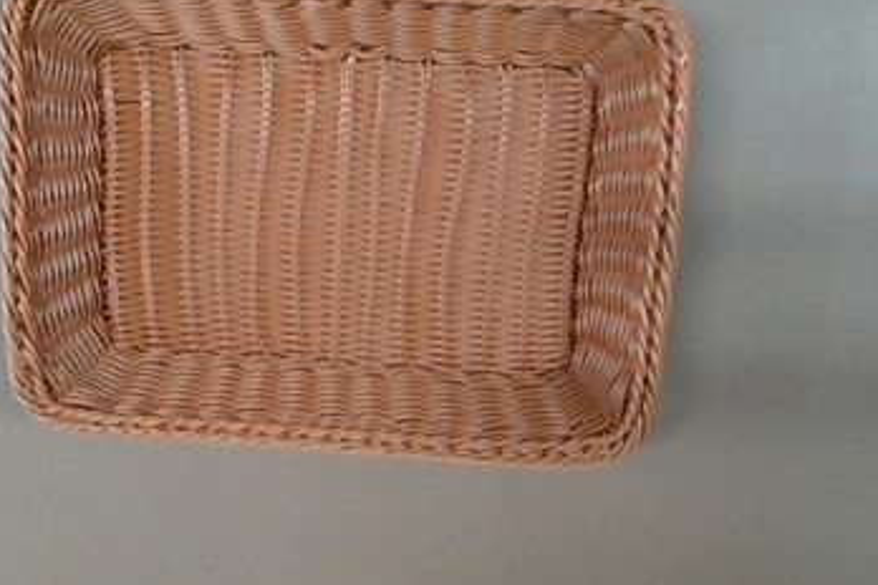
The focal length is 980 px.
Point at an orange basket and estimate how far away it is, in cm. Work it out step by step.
Location: (341, 208)
Edge pixels: (2, 188), (675, 230)
Apparent size = sqrt((675 - 2)^2 + (230 - 188)^2) = 674 px
Physical size: about 34.4 cm
Depth = focal length * physical size / apparent size = 980 * 34.4 / 674 = 50.0 cm
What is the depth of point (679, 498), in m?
0.585
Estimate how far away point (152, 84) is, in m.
0.543
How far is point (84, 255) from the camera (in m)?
0.553
